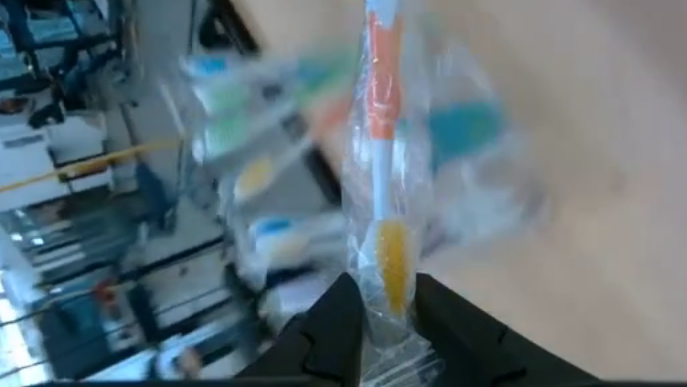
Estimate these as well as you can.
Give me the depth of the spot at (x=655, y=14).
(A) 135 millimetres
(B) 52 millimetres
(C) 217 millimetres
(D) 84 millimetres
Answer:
C
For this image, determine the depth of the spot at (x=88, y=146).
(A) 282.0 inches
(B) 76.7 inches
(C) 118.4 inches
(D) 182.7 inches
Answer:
D
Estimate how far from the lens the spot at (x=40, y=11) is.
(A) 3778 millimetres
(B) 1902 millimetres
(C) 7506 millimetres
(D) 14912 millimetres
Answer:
A
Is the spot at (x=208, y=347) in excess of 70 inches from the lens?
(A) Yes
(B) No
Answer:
A
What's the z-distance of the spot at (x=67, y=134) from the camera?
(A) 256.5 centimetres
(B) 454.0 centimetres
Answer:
B
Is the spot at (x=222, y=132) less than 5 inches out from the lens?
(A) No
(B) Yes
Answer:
A
